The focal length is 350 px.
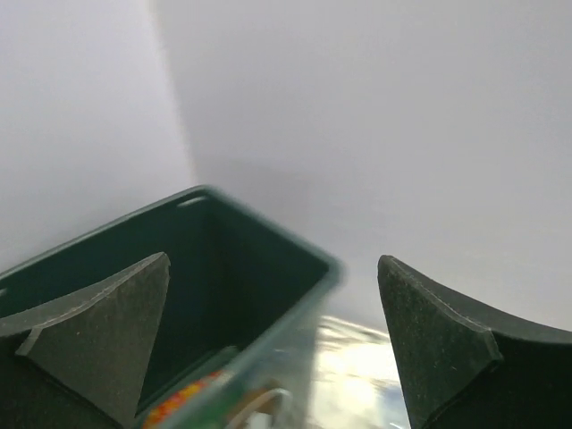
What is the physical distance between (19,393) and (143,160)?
0.54 meters

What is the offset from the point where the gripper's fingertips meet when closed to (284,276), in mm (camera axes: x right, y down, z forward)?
(1, 53, 285)

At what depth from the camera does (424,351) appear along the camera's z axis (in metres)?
0.10

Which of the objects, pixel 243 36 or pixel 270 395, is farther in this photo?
pixel 243 36

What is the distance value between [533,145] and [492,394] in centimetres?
45.1

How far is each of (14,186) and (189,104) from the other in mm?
280

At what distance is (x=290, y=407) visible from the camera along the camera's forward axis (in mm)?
453

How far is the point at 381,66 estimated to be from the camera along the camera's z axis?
1.432ft

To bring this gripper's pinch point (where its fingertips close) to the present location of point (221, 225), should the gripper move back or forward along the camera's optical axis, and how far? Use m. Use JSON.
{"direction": "forward", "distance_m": 0.334}

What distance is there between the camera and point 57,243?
1.455 feet

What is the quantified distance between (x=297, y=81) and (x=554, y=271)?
1.492ft

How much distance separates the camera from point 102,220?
0.50 m

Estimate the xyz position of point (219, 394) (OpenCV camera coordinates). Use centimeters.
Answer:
(-5.6, 14.1, 27.9)

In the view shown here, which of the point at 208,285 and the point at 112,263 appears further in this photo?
the point at 208,285

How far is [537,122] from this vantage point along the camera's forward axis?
1.324ft

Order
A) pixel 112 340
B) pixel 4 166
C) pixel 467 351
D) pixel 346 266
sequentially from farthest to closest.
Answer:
pixel 346 266
pixel 4 166
pixel 112 340
pixel 467 351

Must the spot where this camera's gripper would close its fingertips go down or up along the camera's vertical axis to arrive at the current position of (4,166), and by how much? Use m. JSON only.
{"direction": "up", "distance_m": 0.075}

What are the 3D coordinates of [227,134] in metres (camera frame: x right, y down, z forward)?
(-0.102, -0.140, 0.580)

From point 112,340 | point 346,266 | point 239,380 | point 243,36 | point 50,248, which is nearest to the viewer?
point 112,340

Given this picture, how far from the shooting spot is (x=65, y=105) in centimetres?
42.3

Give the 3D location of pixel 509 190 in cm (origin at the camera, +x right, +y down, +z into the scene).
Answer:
(29.1, -3.7, 45.7)

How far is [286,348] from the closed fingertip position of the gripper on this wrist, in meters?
0.23

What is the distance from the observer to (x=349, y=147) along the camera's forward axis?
51.1 cm

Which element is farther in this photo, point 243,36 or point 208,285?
point 208,285

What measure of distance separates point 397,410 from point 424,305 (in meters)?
0.54

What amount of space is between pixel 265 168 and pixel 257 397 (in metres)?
0.36

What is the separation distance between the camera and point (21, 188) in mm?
392
